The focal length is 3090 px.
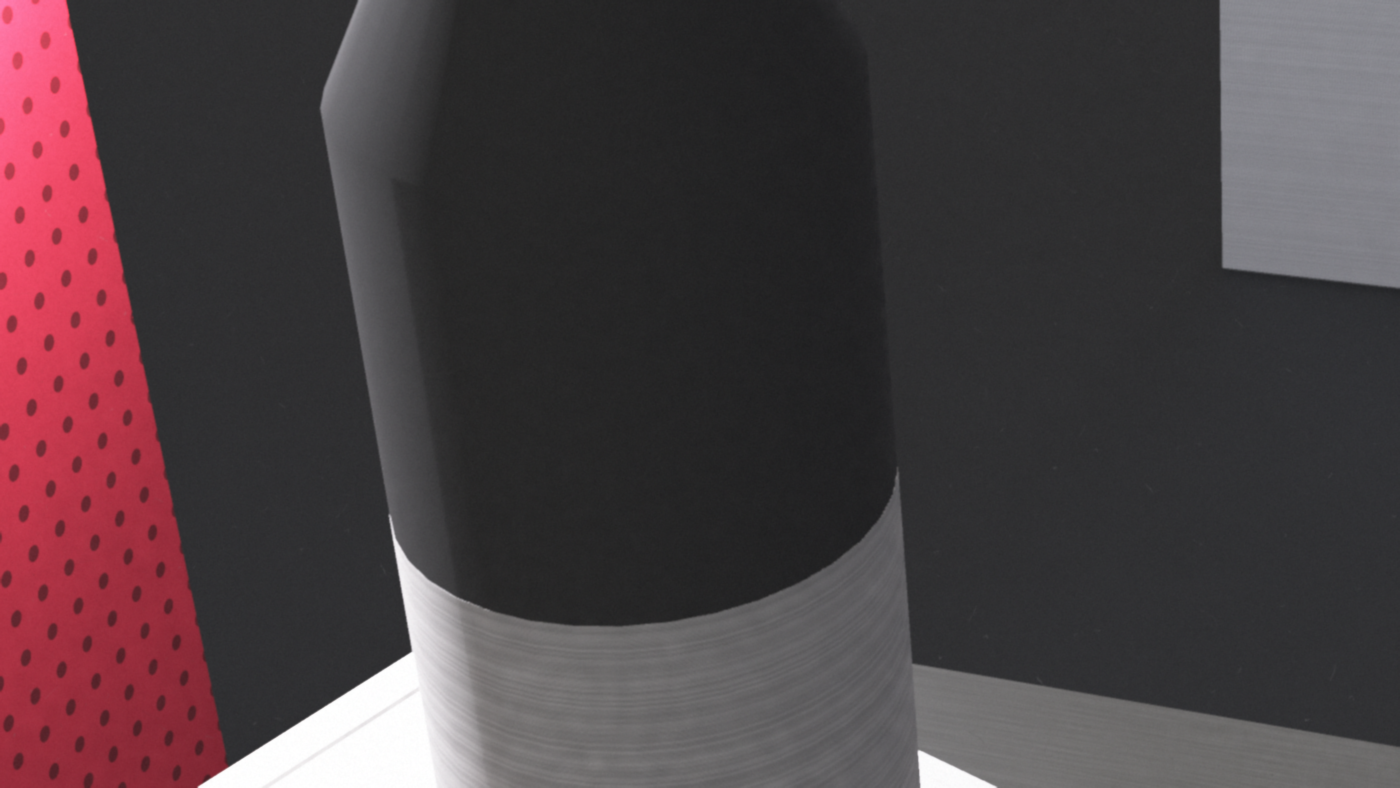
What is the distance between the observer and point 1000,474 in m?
3.12

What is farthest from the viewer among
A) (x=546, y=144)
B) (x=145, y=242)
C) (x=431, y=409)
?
(x=145, y=242)

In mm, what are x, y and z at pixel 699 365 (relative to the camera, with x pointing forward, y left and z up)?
(475, 0, 4)

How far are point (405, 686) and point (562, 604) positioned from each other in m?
0.27

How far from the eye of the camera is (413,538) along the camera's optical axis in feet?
1.68

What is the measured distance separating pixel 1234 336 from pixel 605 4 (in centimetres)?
291.5

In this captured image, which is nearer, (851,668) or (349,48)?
(349,48)

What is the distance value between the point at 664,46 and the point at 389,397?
80mm

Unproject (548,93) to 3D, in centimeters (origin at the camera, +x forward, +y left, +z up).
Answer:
(45.8, 2.2, 4.5)

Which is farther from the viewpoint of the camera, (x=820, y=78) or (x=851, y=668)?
(x=851, y=668)

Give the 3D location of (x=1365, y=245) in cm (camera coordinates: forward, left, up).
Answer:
(335.4, -72.2, 16.1)

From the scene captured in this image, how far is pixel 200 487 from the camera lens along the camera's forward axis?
127.70 inches

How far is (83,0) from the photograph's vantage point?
445.1 cm

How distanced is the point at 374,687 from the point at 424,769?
0.04 m

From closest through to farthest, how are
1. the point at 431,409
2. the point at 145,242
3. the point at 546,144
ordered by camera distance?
the point at 546,144 < the point at 431,409 < the point at 145,242

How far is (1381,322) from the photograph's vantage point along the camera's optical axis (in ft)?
10.86

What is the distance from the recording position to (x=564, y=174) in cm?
45.8

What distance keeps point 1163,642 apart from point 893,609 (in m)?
2.35

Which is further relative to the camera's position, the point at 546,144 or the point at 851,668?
the point at 851,668

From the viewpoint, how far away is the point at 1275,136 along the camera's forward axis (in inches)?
131.16

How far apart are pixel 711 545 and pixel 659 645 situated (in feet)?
0.07

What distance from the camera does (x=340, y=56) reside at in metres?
0.49

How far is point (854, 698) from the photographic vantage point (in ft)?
1.72
